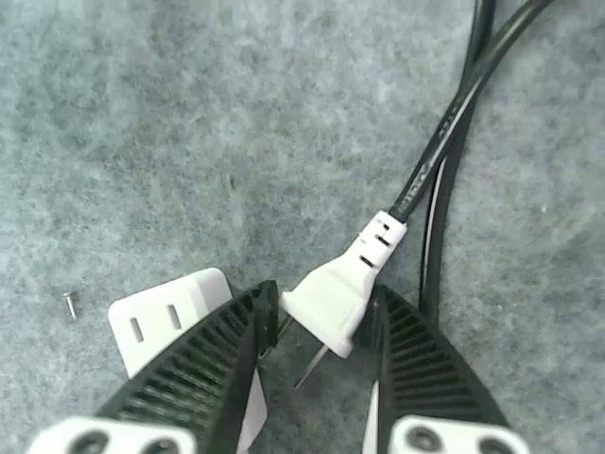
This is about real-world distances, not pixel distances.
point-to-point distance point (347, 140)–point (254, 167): 29 millimeters
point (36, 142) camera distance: 143 millimeters
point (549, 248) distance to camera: 111 millimeters
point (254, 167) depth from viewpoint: 127 millimeters
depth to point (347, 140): 121 millimeters
